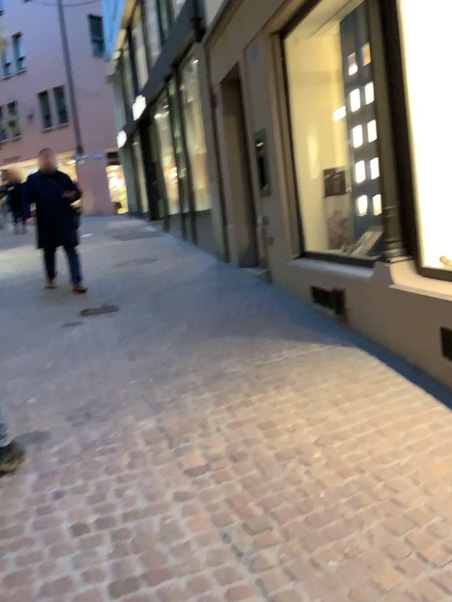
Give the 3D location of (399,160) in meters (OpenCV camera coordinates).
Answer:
(1.04, -0.84, 3.68)

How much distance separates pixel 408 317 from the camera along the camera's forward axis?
11.7 ft

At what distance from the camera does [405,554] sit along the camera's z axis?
2054 mm

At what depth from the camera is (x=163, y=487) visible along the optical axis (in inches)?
105

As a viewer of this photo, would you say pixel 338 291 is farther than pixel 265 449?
Yes

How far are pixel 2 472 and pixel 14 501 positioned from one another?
0.32m

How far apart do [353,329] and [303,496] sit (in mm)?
2188

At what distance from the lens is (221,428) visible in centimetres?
317

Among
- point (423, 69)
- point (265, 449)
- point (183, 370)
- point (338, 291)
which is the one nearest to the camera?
point (265, 449)

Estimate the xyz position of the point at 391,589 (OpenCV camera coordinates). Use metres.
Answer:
(0.50, 0.88, 1.91)

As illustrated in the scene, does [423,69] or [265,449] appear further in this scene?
[423,69]

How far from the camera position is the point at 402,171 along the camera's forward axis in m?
3.68

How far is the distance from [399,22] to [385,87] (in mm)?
357

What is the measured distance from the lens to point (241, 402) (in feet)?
11.4

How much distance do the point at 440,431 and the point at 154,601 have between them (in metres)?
1.53

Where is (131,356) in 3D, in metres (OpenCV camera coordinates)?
(-0.69, 0.40, 4.54)

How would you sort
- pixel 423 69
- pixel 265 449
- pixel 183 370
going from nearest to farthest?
pixel 265 449
pixel 423 69
pixel 183 370

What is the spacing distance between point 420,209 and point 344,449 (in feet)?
5.46

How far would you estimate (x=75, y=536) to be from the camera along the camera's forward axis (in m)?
2.31

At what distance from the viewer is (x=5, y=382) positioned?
4.22m

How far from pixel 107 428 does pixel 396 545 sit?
1706mm

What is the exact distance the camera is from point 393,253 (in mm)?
3922
